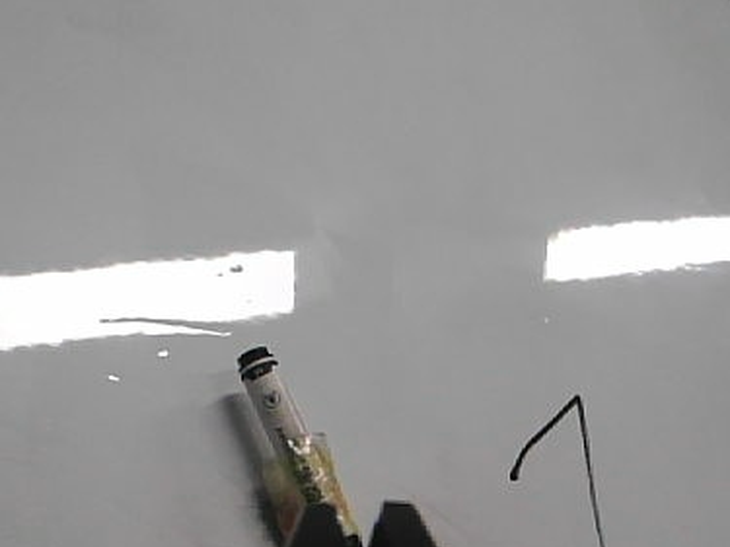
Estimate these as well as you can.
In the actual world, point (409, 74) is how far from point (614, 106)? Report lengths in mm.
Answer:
About 142 millimeters.
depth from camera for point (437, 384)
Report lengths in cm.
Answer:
41.3 centimeters or so.
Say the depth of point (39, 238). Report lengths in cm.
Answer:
Estimated at 36.5 centimeters.
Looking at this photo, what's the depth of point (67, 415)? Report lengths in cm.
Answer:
Somewhere near 33.7 centimeters.
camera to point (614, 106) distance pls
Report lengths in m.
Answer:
I'd estimate 0.576 meters.
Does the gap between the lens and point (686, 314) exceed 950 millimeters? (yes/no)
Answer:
No
